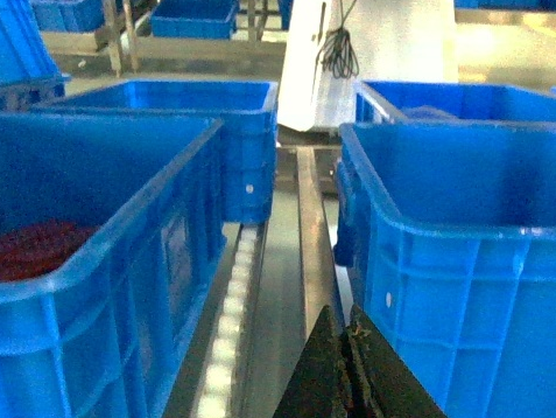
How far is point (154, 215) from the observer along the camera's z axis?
1.040ft

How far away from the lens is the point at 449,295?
26.3 cm

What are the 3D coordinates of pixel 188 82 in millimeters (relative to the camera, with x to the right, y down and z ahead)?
(-180, -256, 966)

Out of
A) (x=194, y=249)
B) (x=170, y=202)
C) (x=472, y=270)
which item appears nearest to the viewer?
(x=472, y=270)

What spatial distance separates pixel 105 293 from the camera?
0.237 m

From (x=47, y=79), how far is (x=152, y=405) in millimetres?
784

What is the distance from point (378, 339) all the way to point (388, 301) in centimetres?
21.0

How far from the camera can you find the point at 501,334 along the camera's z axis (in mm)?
270

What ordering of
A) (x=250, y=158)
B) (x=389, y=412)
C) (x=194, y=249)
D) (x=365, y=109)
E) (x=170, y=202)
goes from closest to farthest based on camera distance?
(x=389, y=412), (x=170, y=202), (x=194, y=249), (x=250, y=158), (x=365, y=109)

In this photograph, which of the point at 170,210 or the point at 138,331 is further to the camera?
the point at 170,210

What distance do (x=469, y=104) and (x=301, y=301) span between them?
2.328ft

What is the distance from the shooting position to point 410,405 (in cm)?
7.1

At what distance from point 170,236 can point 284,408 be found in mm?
306

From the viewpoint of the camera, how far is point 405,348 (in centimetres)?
28.1

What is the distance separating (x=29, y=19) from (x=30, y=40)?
0.046 m

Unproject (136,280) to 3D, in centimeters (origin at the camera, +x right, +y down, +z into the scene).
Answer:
(-8.4, 4.3, 28.6)

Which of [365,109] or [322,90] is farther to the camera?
[322,90]

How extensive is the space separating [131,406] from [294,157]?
29.77 inches

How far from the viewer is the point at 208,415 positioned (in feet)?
1.142

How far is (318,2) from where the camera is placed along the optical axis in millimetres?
1256

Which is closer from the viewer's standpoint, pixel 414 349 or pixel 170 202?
pixel 414 349

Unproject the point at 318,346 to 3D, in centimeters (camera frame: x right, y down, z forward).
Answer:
(0.7, 2.5, 8.4)

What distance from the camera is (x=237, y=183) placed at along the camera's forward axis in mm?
653
